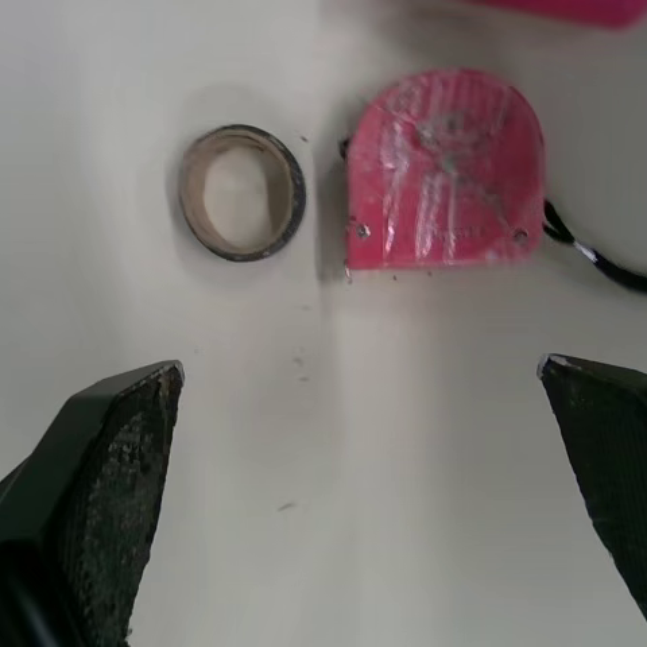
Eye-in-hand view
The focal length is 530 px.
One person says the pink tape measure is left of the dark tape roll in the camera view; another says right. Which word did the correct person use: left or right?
right
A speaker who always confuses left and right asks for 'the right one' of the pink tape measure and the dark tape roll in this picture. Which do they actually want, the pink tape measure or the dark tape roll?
the dark tape roll
